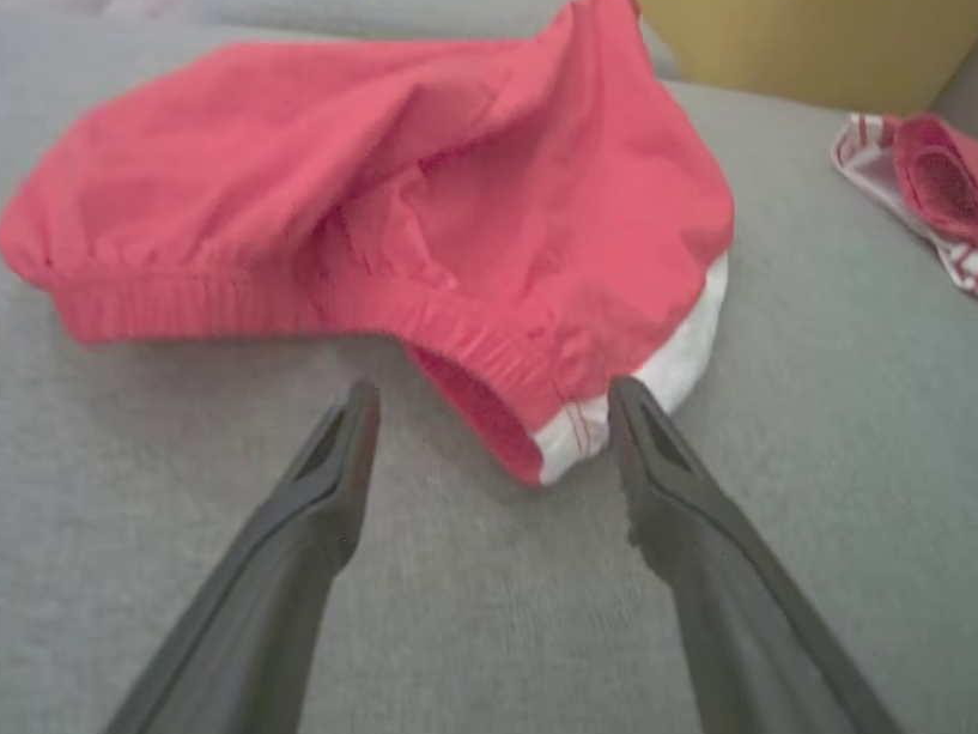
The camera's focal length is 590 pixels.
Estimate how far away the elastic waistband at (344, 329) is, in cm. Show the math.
Physical span ≈ 11.4 cm
Opposite edges: (94, 282), (553, 370)
Span in pixels = √((553 − 94)² + (370 − 282)²) = 467 px
Distance = focal length × physical span / span in pixels = 590 × 11.4 / 467 = 14.4 cm
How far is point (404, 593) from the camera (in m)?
0.152
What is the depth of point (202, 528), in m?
0.148
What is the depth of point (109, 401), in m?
0.162
